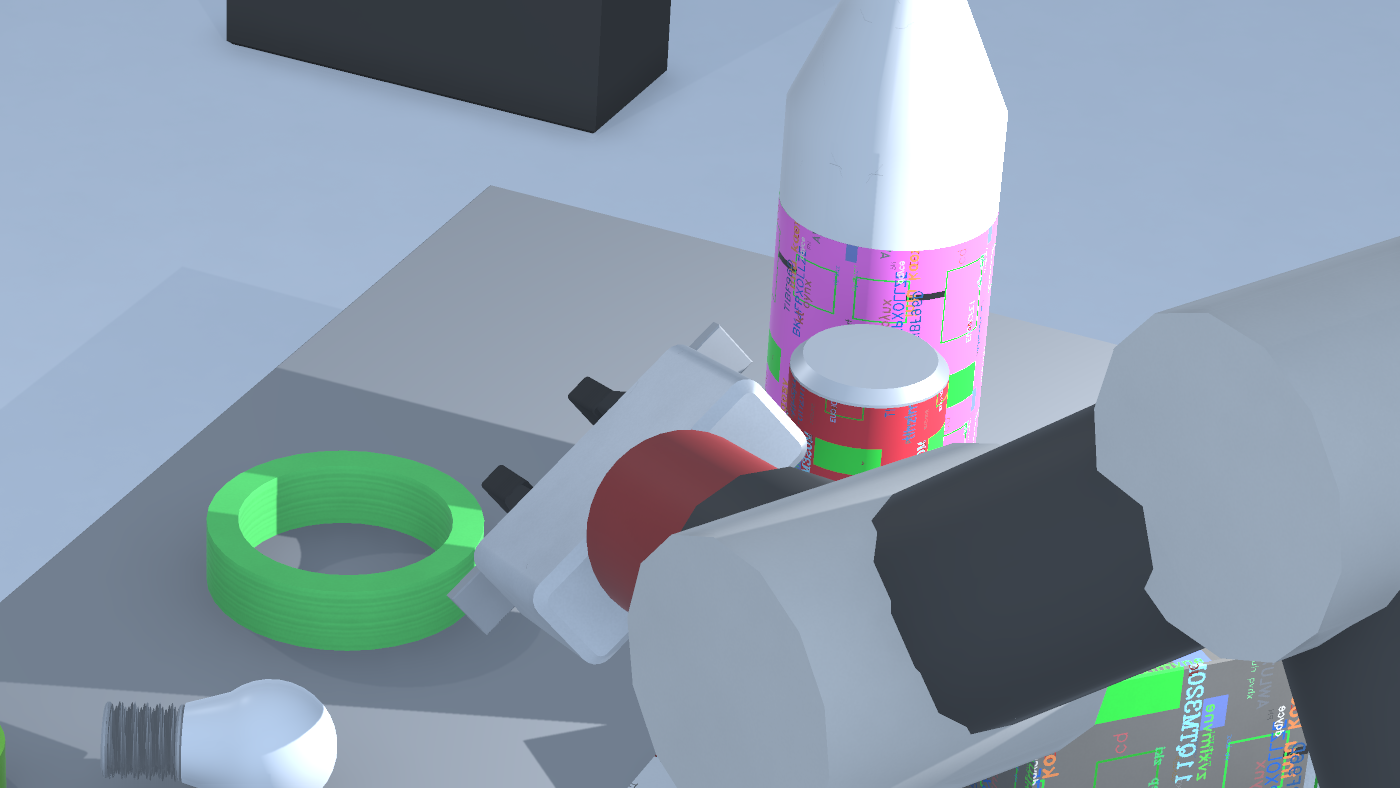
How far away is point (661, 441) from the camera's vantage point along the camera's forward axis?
138.2 cm

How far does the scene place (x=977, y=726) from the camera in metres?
1.23

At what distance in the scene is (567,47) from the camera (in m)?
3.69

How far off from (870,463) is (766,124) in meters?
2.31

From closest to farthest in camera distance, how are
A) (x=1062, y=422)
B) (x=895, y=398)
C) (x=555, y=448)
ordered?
(x=1062, y=422), (x=895, y=398), (x=555, y=448)

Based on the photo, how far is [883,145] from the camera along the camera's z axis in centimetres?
148.4

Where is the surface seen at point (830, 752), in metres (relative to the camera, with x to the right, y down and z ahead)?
(0.035, 0.097, 1.205)

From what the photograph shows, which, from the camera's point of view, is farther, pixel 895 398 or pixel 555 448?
pixel 555 448

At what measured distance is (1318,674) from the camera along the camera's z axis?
1.15 m

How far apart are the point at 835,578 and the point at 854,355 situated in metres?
0.26

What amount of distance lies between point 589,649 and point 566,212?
0.48m

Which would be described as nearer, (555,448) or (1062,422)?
(1062,422)

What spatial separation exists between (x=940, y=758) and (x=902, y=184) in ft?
1.00

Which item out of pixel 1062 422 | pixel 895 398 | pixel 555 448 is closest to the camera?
pixel 1062 422

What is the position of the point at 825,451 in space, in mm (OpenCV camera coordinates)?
(41, 19, 1460)

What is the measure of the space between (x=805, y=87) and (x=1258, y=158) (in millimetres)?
2289

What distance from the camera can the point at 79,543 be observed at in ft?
5.24

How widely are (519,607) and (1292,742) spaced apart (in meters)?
0.26

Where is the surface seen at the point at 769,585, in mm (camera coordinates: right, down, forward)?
(19, 52, 1208)

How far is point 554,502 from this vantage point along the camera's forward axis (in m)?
1.43

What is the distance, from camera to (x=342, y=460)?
1610 mm

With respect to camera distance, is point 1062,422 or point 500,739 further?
point 500,739

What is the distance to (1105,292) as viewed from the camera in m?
3.52
